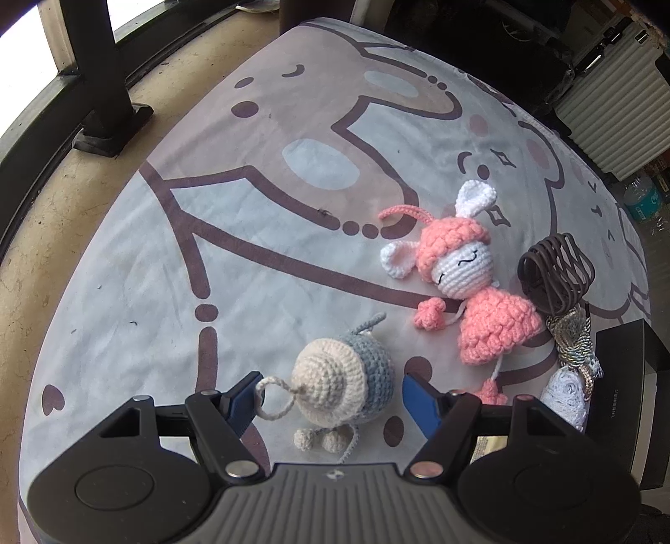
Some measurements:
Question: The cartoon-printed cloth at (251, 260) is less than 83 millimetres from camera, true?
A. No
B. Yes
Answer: A

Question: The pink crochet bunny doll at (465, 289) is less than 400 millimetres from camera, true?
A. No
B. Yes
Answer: B

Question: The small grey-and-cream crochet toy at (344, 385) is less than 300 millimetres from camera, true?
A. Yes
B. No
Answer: A

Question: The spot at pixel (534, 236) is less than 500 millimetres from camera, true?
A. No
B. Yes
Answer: B

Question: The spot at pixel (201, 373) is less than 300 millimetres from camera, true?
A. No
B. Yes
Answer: B

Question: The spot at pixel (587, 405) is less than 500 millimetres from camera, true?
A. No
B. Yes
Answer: B

